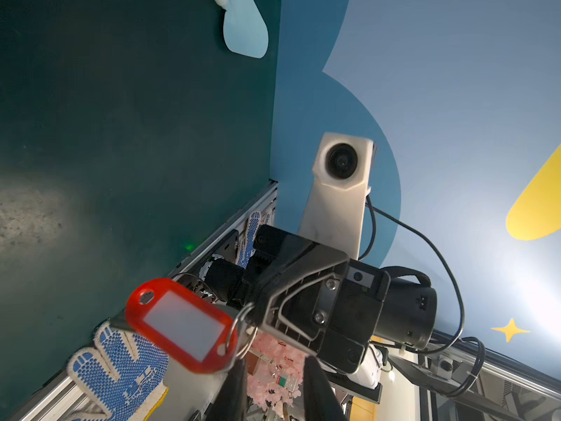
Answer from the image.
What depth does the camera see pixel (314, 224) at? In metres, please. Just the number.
0.182

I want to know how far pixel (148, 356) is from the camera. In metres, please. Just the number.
0.317

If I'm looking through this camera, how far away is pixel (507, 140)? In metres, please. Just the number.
0.444

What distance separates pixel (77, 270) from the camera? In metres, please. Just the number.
0.212

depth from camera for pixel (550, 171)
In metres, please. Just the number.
0.439

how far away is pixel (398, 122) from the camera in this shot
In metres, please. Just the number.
0.493

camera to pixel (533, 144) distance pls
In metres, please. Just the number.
0.434

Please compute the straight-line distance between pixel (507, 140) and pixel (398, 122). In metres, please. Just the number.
0.182

